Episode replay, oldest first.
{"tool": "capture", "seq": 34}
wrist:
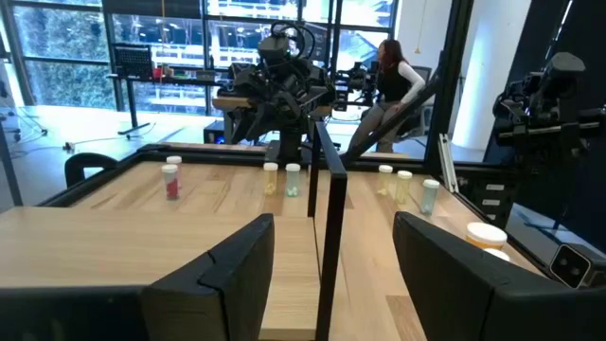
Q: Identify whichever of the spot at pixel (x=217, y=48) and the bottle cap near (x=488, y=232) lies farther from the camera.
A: Of the spot at pixel (x=217, y=48) and the bottle cap near (x=488, y=232), the one with the larger depth is the spot at pixel (x=217, y=48).
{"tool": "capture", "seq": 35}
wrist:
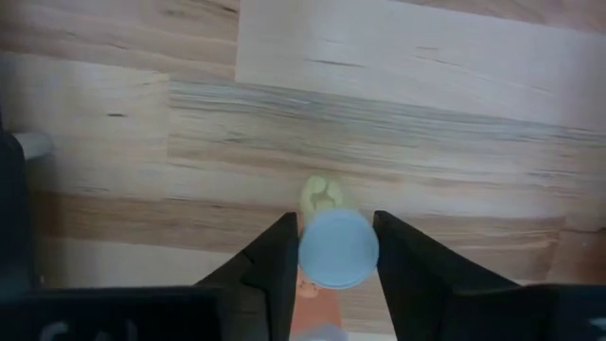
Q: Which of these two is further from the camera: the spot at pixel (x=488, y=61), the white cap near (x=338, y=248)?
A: Depth comparison of the spot at pixel (x=488, y=61) and the white cap near (x=338, y=248): the farther is the spot at pixel (x=488, y=61).
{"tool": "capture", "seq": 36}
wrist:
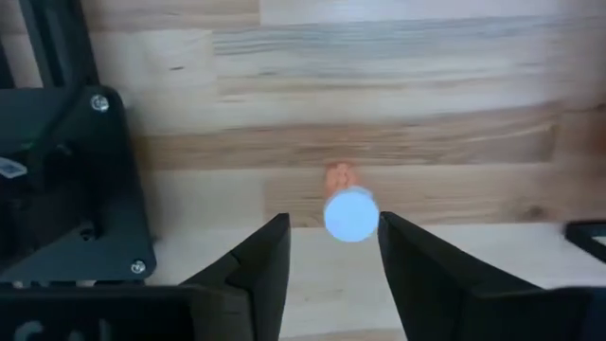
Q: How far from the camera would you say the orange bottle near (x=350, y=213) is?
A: The range from the camera to the orange bottle near (x=350, y=213) is 14.8 cm.
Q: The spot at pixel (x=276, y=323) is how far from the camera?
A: From the viewpoint of this photo, the spot at pixel (x=276, y=323) is 8.1 cm away.
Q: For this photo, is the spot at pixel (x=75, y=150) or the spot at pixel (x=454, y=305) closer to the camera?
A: In the comparison between the spot at pixel (x=75, y=150) and the spot at pixel (x=454, y=305), the closer to the camera is the spot at pixel (x=454, y=305).
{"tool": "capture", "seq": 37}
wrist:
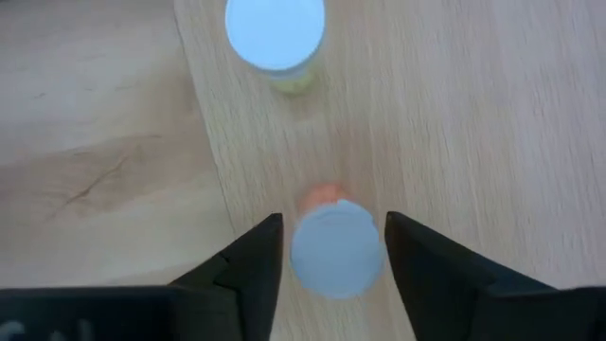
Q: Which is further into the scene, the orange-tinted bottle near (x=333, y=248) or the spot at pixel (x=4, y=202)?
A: Of the pair the orange-tinted bottle near (x=333, y=248) and the spot at pixel (x=4, y=202), the one farther out is the spot at pixel (x=4, y=202).
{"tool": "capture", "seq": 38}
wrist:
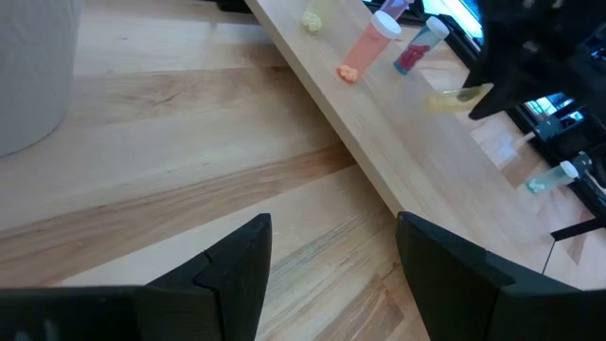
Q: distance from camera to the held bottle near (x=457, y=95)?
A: The camera's distance to the held bottle near (x=457, y=95) comes out to 31.3 cm.
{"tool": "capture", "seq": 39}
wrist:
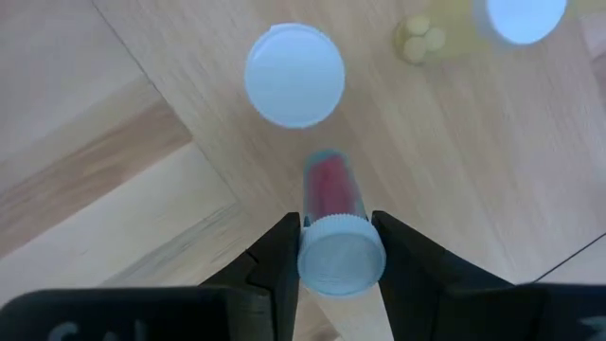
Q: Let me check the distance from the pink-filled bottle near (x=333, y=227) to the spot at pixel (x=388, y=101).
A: The Euclidean distance from the pink-filled bottle near (x=333, y=227) to the spot at pixel (x=388, y=101) measures 8.8 cm.
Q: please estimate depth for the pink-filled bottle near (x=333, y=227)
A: The estimated depth of the pink-filled bottle near (x=333, y=227) from the camera is 8.3 cm.
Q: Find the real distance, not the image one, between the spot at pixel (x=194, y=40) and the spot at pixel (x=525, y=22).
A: Straight-line distance, the spot at pixel (x=194, y=40) to the spot at pixel (x=525, y=22): 11.8 cm.
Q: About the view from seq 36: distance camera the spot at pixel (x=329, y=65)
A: In camera coordinates, the spot at pixel (x=329, y=65) has a depth of 18.8 cm.
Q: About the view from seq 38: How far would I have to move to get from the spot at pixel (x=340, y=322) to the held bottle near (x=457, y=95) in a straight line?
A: Taking depth into account, the spot at pixel (x=340, y=322) and the held bottle near (x=457, y=95) are 24.7 cm apart.
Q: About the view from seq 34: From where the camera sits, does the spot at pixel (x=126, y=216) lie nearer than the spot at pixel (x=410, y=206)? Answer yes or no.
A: yes
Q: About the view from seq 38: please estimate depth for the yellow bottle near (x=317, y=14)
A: The depth of the yellow bottle near (x=317, y=14) is 31.2 cm.
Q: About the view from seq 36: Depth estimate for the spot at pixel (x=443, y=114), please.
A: By my estimate, the spot at pixel (x=443, y=114) is 19.3 cm from the camera.
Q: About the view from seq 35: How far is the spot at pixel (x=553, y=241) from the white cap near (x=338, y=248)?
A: The direct distance between the spot at pixel (x=553, y=241) and the white cap near (x=338, y=248) works out to 15.0 cm.
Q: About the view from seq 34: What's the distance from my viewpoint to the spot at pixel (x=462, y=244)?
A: The z-distance from the camera to the spot at pixel (x=462, y=244) is 7.7 cm.
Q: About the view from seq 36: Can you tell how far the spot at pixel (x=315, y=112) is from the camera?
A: The camera's distance to the spot at pixel (x=315, y=112) comes out to 19.6 cm.
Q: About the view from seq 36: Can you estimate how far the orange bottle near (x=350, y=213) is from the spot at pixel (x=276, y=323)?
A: Measured point to point, the spot at pixel (x=276, y=323) and the orange bottle near (x=350, y=213) are 7.6 cm apart.
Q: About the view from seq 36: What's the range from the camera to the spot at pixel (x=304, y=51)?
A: The camera is separated from the spot at pixel (x=304, y=51) by 18.6 cm.
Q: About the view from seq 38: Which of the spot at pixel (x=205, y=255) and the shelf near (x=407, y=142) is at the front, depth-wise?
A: Of the spot at pixel (x=205, y=255) and the shelf near (x=407, y=142), the shallower in depth is the spot at pixel (x=205, y=255).
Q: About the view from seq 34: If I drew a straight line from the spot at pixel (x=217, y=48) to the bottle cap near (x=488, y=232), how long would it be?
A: The bottle cap near (x=488, y=232) lies at a distance from the spot at pixel (x=217, y=48) of about 359.3 cm.
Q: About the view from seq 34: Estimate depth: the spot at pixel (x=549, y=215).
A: The estimated depth of the spot at pixel (x=549, y=215) from the camera is 217.0 cm.
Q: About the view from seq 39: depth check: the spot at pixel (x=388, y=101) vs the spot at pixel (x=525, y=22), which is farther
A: Of the two, the spot at pixel (x=388, y=101) and the spot at pixel (x=525, y=22), the farther is the spot at pixel (x=388, y=101).
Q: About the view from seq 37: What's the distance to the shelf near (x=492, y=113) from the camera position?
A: Measured from the camera, the shelf near (x=492, y=113) is 13.8 cm away.
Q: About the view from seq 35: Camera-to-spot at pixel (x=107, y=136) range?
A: The spot at pixel (x=107, y=136) has a depth from the camera of 14.9 cm.
